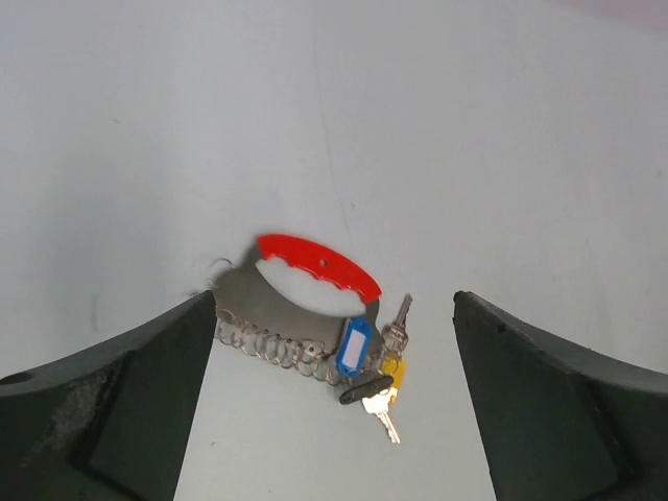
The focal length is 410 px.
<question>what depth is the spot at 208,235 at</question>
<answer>0.332 m</answer>
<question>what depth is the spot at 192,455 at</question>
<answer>0.293 m</answer>
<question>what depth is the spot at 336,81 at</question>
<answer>0.412 m</answer>
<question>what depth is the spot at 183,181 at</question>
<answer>0.333 m</answer>
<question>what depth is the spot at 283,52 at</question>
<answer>0.396 m</answer>
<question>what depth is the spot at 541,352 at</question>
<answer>0.092 m</answer>
